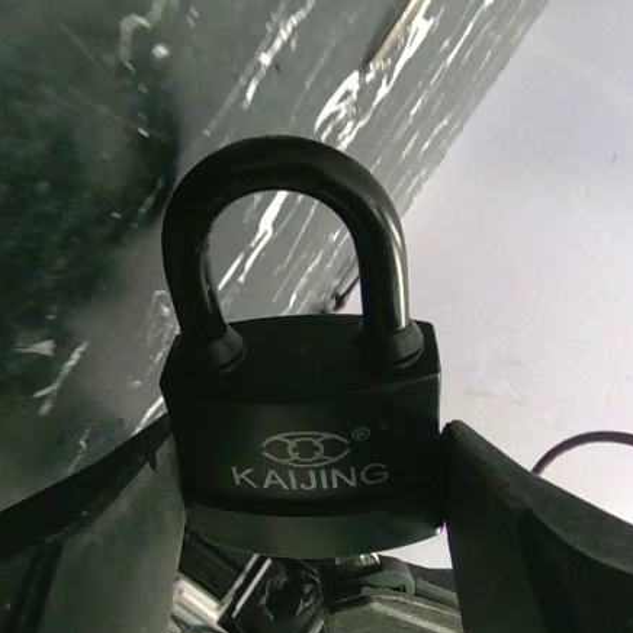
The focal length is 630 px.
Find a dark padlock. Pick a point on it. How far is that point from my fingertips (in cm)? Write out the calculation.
Where the fingertips would meet: pixel (314, 429), depth: about 14.9 cm
Dark padlock: pixel (302, 421), depth: about 11.4 cm
Ahead = object depth - fingertip depth = 11.4 - 14.9 = -3.5 cm
Right of the fingertips: about -0.1 cm
Down from the fingertips: about -0.6 cm
Distance = sqrt(ahead^2 + right^2 + down^2) = sqrt((-3.5)^2 + (-0.1)^2 + (-0.6)^2) = 3.6 cm
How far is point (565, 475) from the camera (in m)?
0.709
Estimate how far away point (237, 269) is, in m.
0.173
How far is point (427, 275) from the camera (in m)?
0.708
